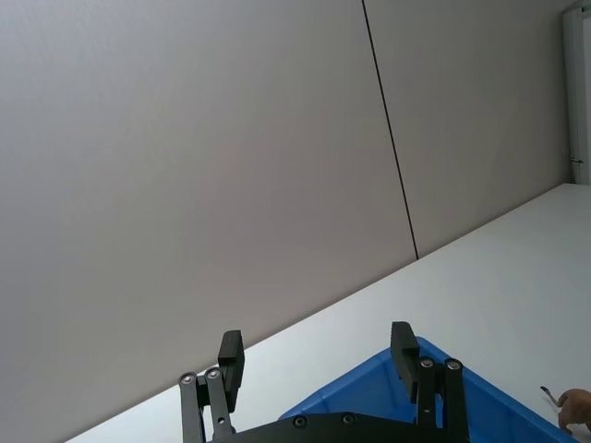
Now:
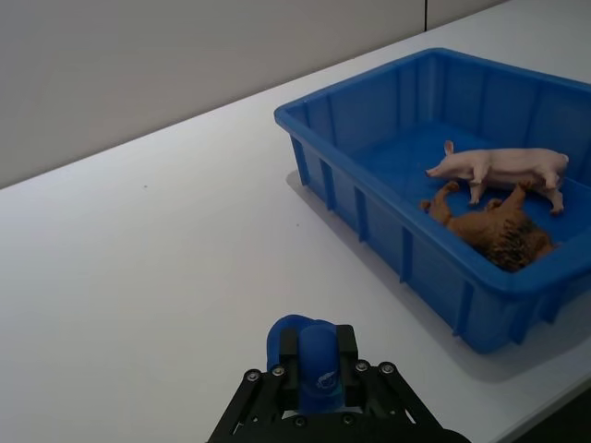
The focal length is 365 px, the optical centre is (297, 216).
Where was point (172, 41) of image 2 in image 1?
[196, 308]
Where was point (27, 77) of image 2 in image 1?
[73, 358]
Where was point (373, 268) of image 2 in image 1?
out of view
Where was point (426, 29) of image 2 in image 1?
[417, 256]
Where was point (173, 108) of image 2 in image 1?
[195, 361]
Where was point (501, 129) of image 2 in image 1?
[489, 430]
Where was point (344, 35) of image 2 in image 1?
[345, 275]
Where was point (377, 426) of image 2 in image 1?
on the gripper
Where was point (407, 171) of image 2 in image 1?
out of view
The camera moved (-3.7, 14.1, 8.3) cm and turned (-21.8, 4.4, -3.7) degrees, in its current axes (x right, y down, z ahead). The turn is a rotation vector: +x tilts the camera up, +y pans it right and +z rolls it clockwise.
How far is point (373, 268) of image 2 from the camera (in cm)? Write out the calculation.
Match in image 1: out of view, so can't triangulate
Depth by eye ≈ 25.3 cm
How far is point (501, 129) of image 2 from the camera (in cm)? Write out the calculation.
Match in image 1: (489, 430)
Lens distortion: small
Corrected for the turn = (489, 430) rotated by (21.8, -4.4, 3.7) degrees = (425, 276)
Shift in y = 276 − 129 = 147 px
Pixels from centre = 276 − 216 = 60 px
Depth = (focal length × move down − pixels from centre × move ahead) ÷ shift = (365 × 14.1 − 60 × 8.3) ÷ 147 = (5146.5 − 498) ÷ 147 = 4648.5 ÷ 147 = 31.6 cm
